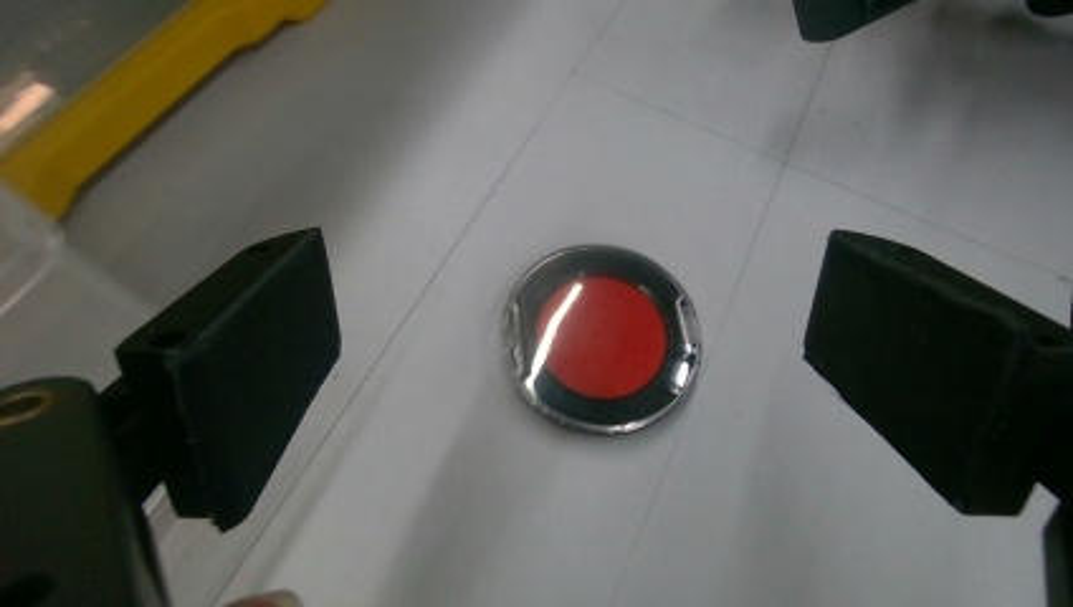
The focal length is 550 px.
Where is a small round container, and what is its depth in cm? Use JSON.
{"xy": [601, 335], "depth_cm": 17.2}
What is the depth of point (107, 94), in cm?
17.9
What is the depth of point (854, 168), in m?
0.22
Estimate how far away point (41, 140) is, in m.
0.17
